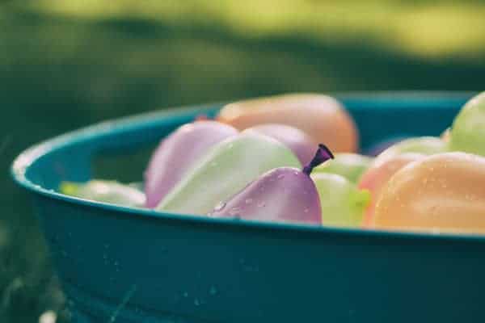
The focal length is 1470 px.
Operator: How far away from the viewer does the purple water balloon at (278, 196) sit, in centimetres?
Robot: ~71.5 cm
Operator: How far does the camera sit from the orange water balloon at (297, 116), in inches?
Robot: ~38.0 in
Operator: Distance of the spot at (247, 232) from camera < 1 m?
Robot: yep
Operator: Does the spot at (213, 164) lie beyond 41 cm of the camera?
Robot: yep
